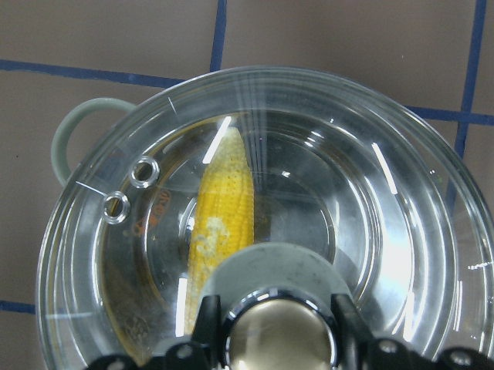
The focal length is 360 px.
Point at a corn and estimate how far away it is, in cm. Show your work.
Location: (224, 227)
Opposite edges: (193, 227), (253, 237)
Apparent size = √((253 − 193)² + (237 − 227)²) = 61 px
Actual size ≈ 4.4 cm
Distance = focal length × actual size / apparent size = 360 × 4.4 / 61 = 26.0 cm
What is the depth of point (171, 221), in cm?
27.9
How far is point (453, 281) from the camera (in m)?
0.213
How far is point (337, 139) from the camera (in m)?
0.241
